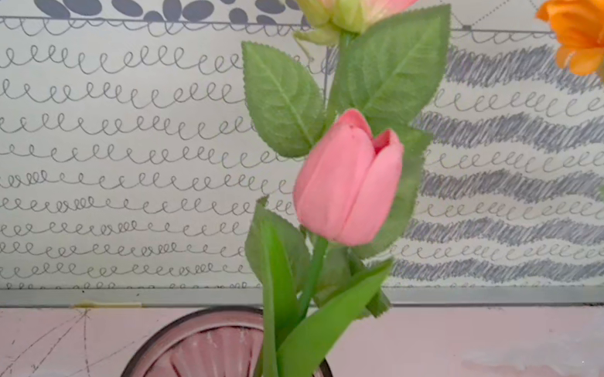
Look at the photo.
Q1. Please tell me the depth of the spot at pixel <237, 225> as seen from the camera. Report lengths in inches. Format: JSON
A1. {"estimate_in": 20.1}

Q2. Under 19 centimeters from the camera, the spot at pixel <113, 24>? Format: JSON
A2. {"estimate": false}

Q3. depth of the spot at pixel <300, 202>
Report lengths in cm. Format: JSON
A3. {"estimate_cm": 19.9}

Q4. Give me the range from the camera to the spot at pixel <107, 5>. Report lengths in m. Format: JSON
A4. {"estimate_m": 0.381}

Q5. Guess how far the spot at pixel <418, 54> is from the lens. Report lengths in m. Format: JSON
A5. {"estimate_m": 0.217}

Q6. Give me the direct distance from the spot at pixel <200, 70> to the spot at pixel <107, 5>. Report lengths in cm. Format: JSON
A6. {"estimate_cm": 7.6}

